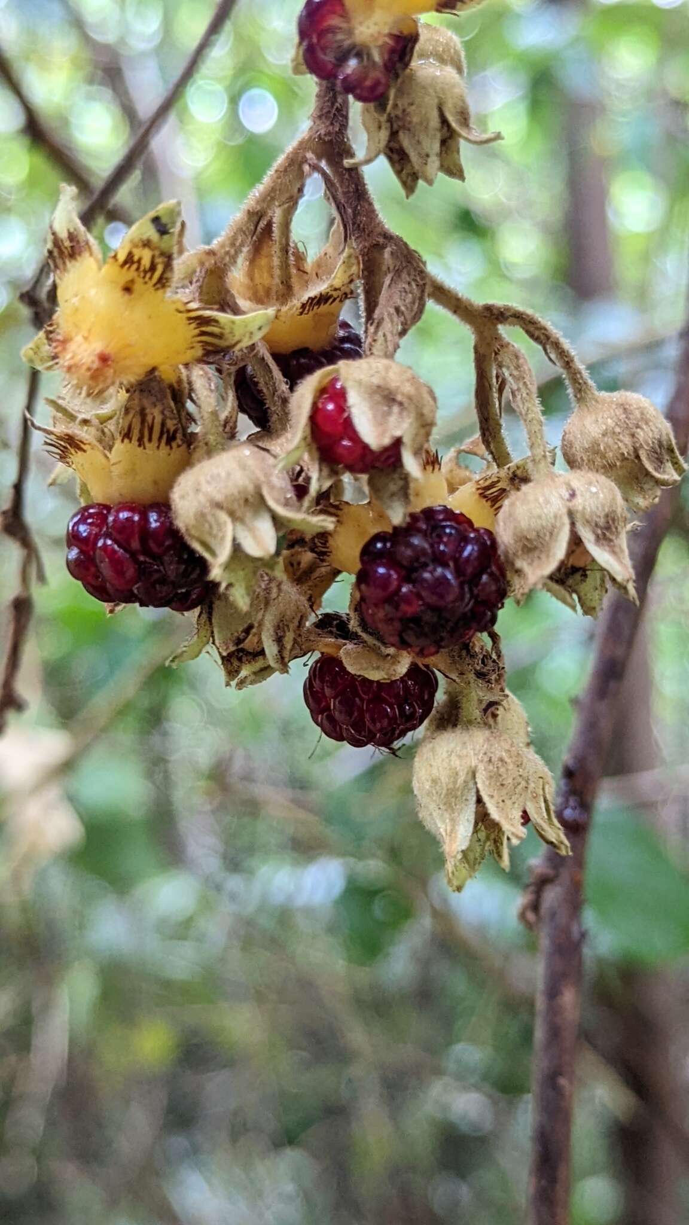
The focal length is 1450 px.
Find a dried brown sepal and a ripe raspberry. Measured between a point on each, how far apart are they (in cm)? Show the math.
Dried brown sepal: at (482, 785), depth ≈ 12.6 cm
Ripe raspberry: at (430, 582), depth ≈ 11.1 cm
Difference in the image plane ≈ 1.8 cm
Depth difference = 12.6 - 11.1 = 1.5 cm
Straight-line distance = sqrt(difference in the image plane^2 + depth difference^2) = sqrt(1.8^2 + 1.5^2) = 2.3 cm
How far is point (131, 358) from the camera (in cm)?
11.9
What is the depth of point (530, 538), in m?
0.12
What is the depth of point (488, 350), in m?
0.13
